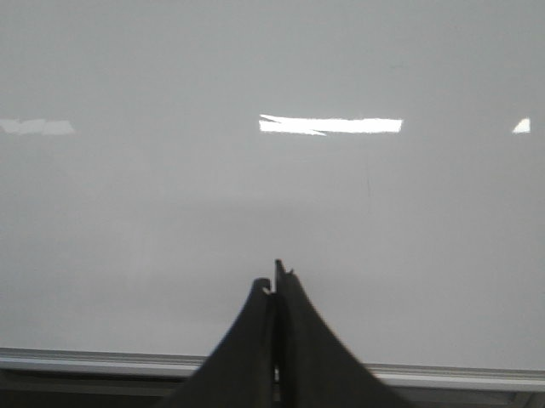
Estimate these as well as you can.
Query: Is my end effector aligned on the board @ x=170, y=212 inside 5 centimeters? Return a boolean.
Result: false
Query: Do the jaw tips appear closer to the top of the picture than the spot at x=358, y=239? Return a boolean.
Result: False.
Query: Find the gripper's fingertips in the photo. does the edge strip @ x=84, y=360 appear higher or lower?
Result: The edge strip @ x=84, y=360 is lower in the photo.
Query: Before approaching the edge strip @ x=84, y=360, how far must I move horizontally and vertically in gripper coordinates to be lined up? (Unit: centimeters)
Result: It's 17.0 centimeters left and 20.1 centimeters down in the gripper's frame.
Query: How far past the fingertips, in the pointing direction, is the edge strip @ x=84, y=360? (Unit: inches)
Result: Approximately 8.0 inches.
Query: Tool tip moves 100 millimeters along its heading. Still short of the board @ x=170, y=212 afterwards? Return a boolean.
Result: true
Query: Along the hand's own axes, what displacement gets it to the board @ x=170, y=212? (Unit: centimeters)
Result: The fingertips will meet the board @ x=170, y=212 after a gripper-frame move of 8.9 centimeters left, 6.9 centimeters down and 23.0 centimeters forward.
